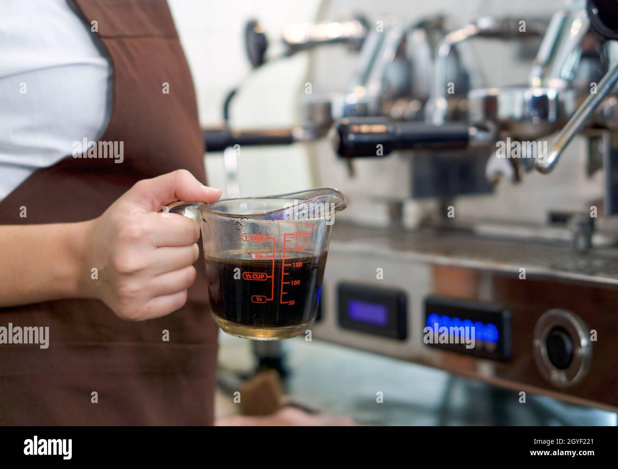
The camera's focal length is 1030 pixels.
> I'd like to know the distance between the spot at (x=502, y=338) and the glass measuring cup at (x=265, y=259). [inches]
13.4 inches
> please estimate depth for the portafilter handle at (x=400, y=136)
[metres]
0.848 metres
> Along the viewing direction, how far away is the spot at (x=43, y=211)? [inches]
30.0 inches
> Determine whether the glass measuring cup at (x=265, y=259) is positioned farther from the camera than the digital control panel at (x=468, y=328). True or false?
false
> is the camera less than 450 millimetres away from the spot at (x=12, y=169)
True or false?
false
